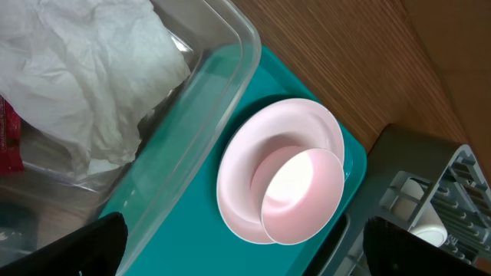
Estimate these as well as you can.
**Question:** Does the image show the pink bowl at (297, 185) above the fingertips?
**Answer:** Yes.

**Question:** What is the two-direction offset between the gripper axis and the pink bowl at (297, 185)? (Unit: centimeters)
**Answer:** Aligning the claw with the pink bowl at (297, 185) in gripper coordinates takes 7.0 cm right and 13.4 cm down.

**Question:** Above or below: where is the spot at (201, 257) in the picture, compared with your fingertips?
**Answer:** The spot at (201, 257) appears below the fingertips in the picture.

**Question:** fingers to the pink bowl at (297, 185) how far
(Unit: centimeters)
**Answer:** Measured from the fingertips, the pink bowl at (297, 185) is 25.6 cm away.

